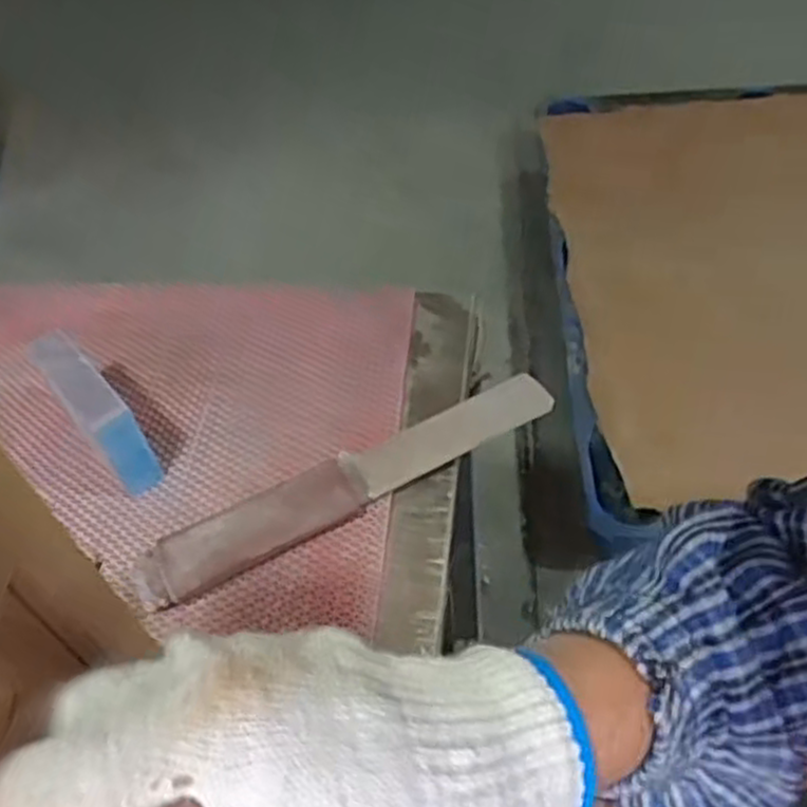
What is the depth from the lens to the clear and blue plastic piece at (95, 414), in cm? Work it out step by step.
Edge pixels: (41, 337), (155, 486)
Actual size across the line of sight: about 11.9 cm
Size in the image = sqrt((155 - 41)^2 + (486 - 337)^2) = 188 px
Focal length: about 810 px
Depth = focal length * actual size / size in the image = 810 * 11.9 / 188 = 51.3 cm
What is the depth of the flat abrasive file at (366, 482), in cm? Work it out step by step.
Edge pixels: (135, 591), (543, 387)
Actual size across the line of sight: about 28.2 cm
Size in the image = sqrt((543 - 135)^2 + (591 - 387)^2) = 456 px
Depth = focal length * actual size / size in the image = 810 * 28.2 / 456 = 50.1 cm
